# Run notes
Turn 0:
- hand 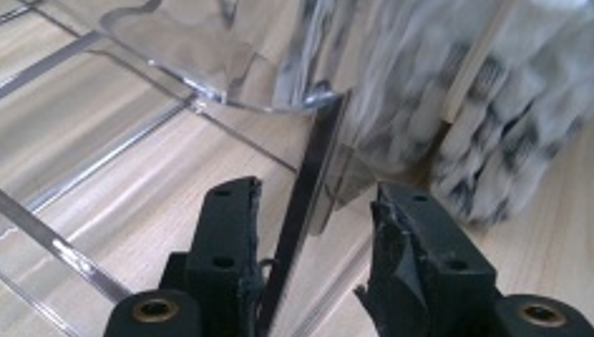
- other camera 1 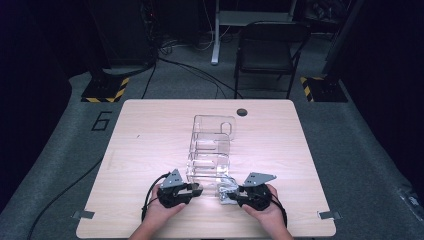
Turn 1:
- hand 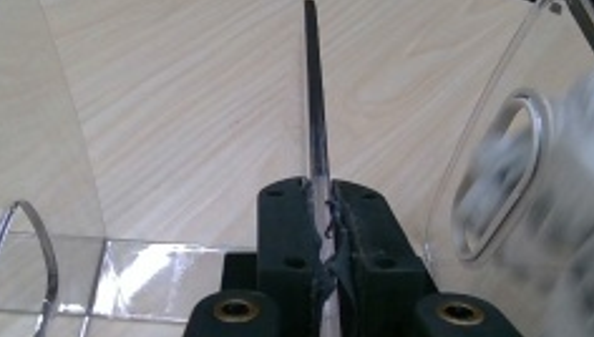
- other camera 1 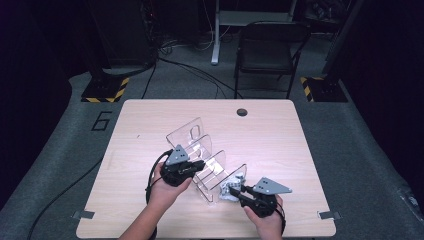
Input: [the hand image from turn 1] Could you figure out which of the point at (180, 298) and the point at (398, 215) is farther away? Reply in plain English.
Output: The point at (398, 215).
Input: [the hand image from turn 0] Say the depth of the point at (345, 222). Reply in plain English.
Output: The camera is 17.2 cm from the point at (345, 222).
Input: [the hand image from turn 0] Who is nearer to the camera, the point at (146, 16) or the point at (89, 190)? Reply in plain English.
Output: The point at (89, 190) is nearer the lens.
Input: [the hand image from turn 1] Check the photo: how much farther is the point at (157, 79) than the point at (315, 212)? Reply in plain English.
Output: My estimate is 24.7 cm.
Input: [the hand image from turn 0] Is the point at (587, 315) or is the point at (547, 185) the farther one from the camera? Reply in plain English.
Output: The point at (547, 185) is the more distant one.
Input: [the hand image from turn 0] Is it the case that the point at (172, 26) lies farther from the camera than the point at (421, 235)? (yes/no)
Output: yes
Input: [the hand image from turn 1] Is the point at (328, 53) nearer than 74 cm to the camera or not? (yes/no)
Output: yes
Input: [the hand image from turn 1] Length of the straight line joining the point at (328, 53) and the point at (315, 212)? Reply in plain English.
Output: That's roughly 29.9 cm.
